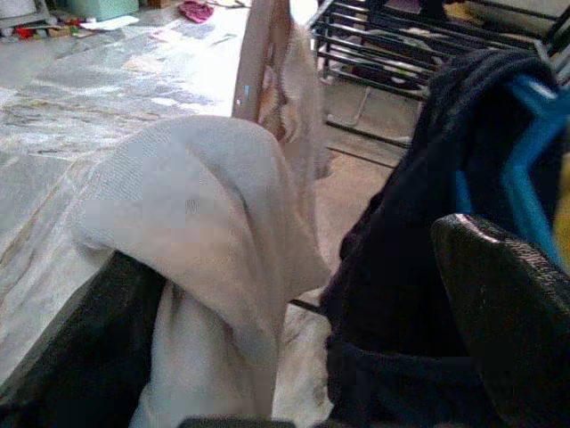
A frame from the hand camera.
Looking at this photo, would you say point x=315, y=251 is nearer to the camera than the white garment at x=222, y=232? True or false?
false
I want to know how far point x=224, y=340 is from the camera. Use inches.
3.0 inches
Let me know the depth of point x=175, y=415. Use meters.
0.065 meters
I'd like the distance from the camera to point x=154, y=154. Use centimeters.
9.2 centimeters
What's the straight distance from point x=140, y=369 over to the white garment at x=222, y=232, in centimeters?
3.3 centimeters
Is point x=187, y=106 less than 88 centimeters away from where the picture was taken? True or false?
false
